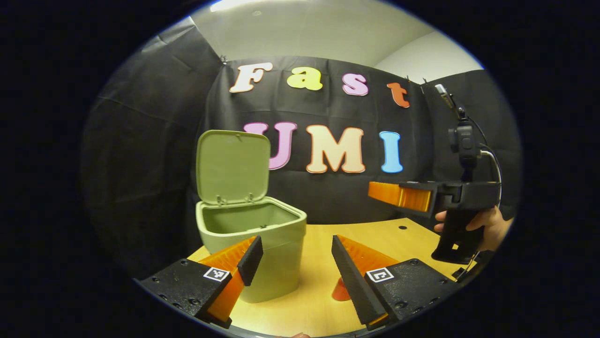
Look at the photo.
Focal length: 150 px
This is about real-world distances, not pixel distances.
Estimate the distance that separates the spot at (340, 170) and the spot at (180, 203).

About 35.2 inches

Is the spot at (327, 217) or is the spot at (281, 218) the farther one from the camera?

The spot at (327, 217)

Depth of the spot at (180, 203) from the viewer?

About 22.8 inches

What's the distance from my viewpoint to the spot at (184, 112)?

About 21.1 inches

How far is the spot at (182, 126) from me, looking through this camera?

About 21.5 inches

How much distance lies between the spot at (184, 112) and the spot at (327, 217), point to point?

About 40.1 inches

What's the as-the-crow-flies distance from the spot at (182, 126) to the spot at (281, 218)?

About 27.8 inches

